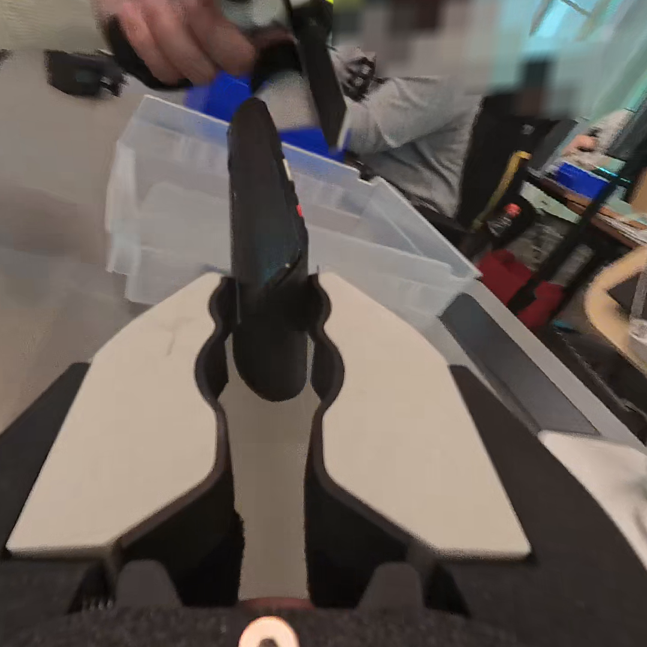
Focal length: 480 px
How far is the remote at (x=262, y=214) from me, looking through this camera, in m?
Approximately 0.132 m.

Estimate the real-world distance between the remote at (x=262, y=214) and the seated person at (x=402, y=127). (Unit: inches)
approx 44.9 in

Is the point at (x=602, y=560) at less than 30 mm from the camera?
Nope

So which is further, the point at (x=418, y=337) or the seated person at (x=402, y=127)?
The seated person at (x=402, y=127) is the farther one.

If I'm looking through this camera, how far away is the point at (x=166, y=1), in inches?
Roughly 9.8 in from the viewpoint.

